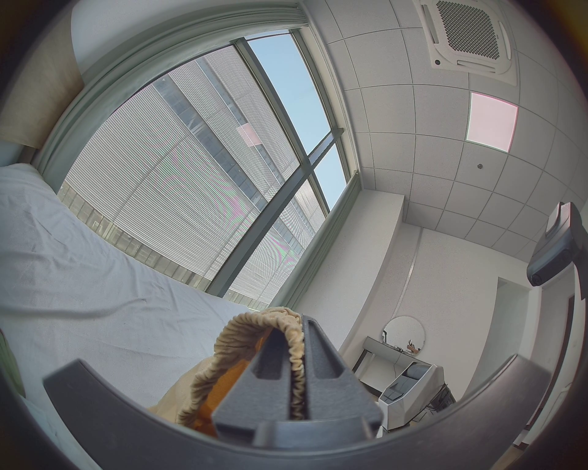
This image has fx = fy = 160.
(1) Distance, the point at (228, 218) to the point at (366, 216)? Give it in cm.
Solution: 206.6 centimeters.
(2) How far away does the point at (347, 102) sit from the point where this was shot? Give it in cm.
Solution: 159.4 centimeters.
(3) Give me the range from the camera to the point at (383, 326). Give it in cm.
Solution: 208.4 centimeters.
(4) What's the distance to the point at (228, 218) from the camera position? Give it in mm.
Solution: 1295 millimeters.
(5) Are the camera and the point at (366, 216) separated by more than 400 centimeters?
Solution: Nope.
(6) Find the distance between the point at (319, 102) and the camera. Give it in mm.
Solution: 1706 millimeters.
